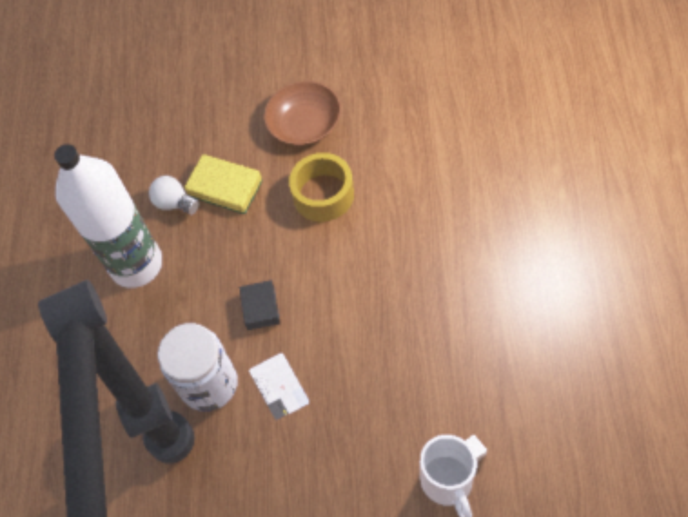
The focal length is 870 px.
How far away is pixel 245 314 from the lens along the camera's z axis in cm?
126.0

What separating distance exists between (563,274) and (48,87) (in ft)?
3.078

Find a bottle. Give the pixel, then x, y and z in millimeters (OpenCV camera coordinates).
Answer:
[106, 218], at (-322, -55, 1144)

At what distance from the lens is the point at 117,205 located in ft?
3.764

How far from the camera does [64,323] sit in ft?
2.878

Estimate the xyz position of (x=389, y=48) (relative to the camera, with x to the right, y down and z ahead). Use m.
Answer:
(0.073, -0.354, 1.494)

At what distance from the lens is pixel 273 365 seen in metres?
1.248

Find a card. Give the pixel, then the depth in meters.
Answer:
[278,387], 1.233 meters

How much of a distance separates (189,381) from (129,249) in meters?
0.236

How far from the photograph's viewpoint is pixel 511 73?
1.448m

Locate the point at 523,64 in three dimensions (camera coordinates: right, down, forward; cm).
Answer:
(28.2, -31.1, 145.4)

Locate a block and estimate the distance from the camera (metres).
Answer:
(260, 305), 1.265 metres

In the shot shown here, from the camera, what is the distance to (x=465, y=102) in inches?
56.29

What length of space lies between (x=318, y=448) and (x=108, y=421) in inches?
12.23

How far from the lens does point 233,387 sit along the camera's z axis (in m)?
1.216

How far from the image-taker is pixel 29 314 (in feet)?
4.319
